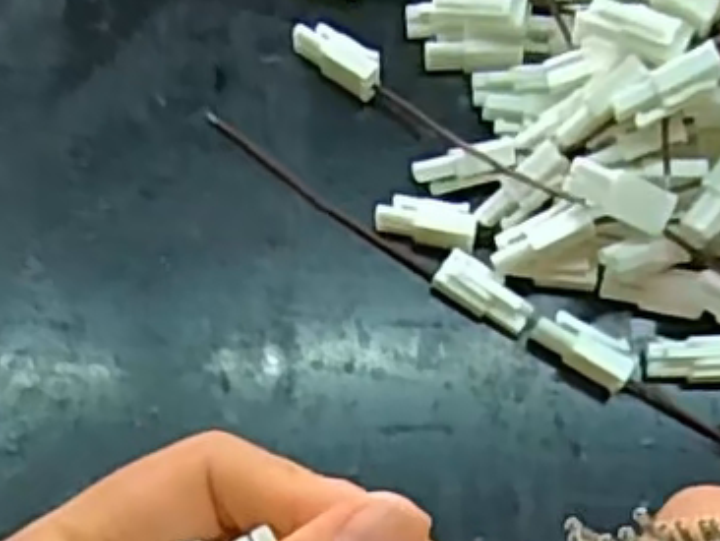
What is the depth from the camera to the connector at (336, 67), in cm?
29.2
